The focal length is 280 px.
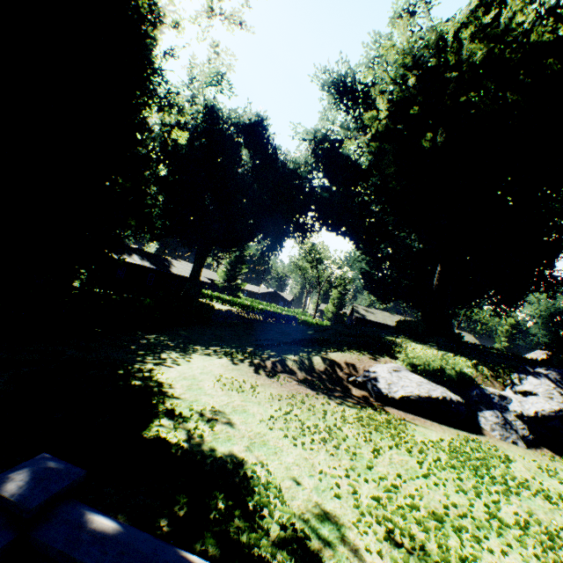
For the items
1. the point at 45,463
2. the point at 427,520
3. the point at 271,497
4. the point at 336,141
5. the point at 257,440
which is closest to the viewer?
the point at 45,463

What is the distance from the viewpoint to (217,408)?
6.65 metres

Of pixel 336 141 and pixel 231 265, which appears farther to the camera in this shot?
pixel 231 265

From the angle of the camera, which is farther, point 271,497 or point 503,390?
point 503,390

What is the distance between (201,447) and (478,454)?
26.6 ft

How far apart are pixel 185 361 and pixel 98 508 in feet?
24.6

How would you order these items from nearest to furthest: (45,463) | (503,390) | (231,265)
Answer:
(45,463) → (503,390) → (231,265)

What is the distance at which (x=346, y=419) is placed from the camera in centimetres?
805

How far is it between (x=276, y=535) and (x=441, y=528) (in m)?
2.96

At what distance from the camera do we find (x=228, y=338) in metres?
20.8

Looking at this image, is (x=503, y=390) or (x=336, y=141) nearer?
(x=503, y=390)

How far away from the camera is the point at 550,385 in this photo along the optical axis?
11.9 meters

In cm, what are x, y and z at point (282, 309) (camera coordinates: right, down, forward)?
(37, 770, 7819)

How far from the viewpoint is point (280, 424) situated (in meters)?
6.68

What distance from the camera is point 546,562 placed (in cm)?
421

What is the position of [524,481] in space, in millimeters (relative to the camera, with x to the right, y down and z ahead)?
(6140, 5052, 7105)

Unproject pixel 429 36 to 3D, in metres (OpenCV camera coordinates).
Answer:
(10.78, -17.81, 20.47)

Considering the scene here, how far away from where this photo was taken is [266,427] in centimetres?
632

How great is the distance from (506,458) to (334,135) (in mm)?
29520

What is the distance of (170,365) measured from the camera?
9.59m

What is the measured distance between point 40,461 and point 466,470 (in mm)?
8547

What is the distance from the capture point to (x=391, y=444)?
7.09 m

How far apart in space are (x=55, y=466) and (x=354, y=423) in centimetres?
740
